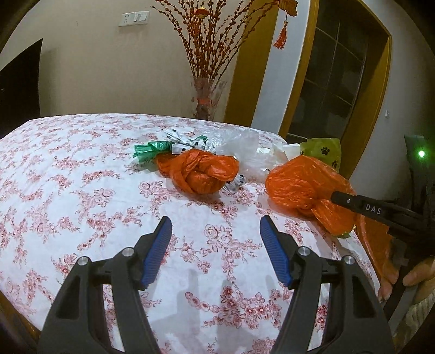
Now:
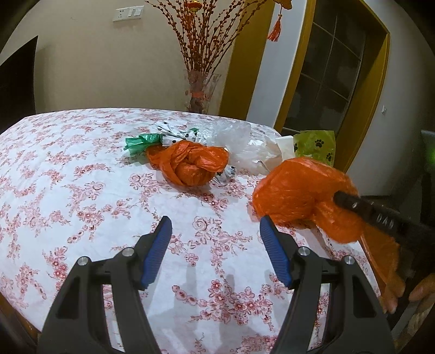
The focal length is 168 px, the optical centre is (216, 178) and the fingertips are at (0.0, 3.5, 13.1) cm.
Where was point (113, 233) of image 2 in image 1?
[124, 241]
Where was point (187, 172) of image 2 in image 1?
[198, 180]
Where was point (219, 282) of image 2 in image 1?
[230, 288]
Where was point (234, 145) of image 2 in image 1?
[242, 153]
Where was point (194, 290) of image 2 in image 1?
[207, 296]
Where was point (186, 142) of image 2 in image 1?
[197, 151]
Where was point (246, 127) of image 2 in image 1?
[255, 136]
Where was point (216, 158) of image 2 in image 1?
[226, 167]
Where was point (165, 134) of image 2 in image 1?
[174, 141]
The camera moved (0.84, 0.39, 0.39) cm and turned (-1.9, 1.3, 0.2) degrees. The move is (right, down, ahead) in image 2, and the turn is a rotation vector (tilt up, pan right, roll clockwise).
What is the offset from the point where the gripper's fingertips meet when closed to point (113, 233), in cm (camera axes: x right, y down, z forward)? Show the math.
Same point in image 1: (124, 241)
Lens distortion: too large to triangulate
Depth by eye ≈ 14.5 cm
Right of the camera ≈ -10.8 cm
Down from the camera ≈ 5.8 cm
Offset = (right, down, depth) - fingertips = (-10.8, 5.8, 14.5) - (0.0, 3.5, 13.1) = (-10.8, 2.3, 1.4) cm
Would closing now pinch that exact spot? no
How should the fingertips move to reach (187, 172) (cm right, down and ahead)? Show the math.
Same point in image 1: (198, 180)
Lens distortion: small
Without the rotation = (198, 180) rotated by (1.9, -1.3, -0.2) degrees = (194, 174)
Disparity in x = 194 - 187 = 7 px, too small to triangulate
Depth by eye ≈ 20.9 cm
Right of the camera = (x - centre x) * depth / focal length = (187 - 216) * 20.9 / 168 = -3.6 cm
Down from the camera = (y - centre y) * depth / focal length = (172 - 178) * 20.9 / 168 = -0.7 cm
Offset = (right, down, depth) - fingertips = (-3.6, -0.7, 20.9) - (0.0, 3.5, 13.1) = (-3.6, -4.2, 7.8) cm
Would closing now pinch that exact spot? no
